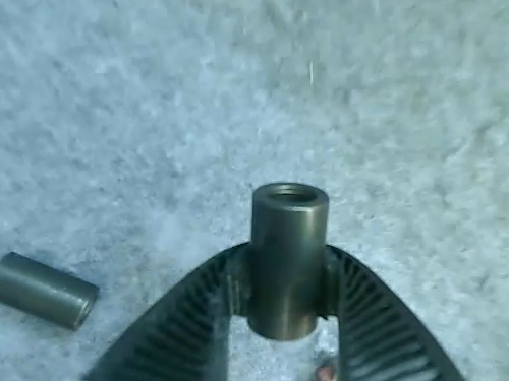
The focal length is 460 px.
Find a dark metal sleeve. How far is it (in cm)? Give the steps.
Pixel: (19, 282)
Edges: (31, 314), (50, 267)
Span in the image = √((50 − 31)² + (314 − 267)²) = 51 px
True span ≈ 1.8 cm
Distance from the camera = focal length × true span / span in the image = 460 × 1.8 / 51 = 16.2 cm
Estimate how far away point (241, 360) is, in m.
0.190
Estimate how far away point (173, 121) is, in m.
0.179
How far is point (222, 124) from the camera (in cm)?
18.2
